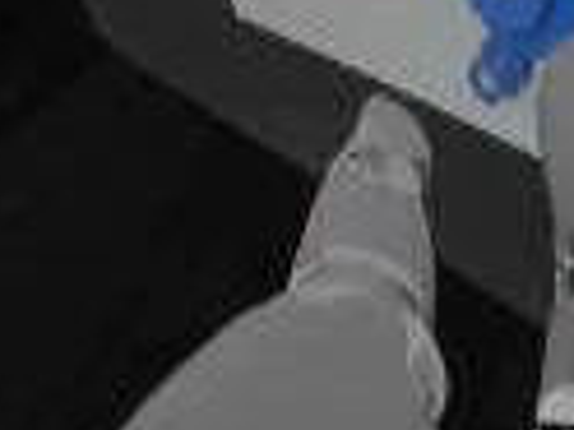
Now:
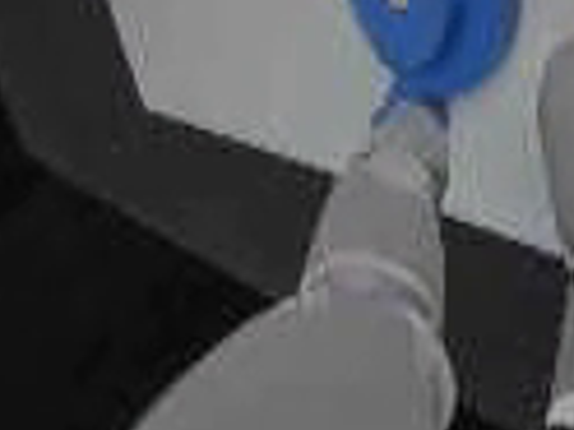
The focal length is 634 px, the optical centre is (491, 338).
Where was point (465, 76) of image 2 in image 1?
[549, 47]
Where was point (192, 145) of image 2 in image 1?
[286, 59]
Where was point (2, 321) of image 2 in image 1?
[70, 199]
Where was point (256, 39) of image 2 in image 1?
out of view
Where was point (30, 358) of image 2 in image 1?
[98, 236]
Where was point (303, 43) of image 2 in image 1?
out of view
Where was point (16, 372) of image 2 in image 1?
[84, 249]
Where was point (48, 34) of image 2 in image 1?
out of view
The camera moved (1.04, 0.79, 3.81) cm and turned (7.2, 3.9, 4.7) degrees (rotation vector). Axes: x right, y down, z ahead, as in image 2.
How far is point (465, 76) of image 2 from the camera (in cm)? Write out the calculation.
Match in image 1: (549, 47)
Lens distortion: too large to triangulate
Estimated depth ~ 18.6 cm
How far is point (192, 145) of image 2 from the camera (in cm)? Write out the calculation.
Match in image 1: (286, 59)
Lens distortion: too large to triangulate
Estimated depth ~ 33.8 cm
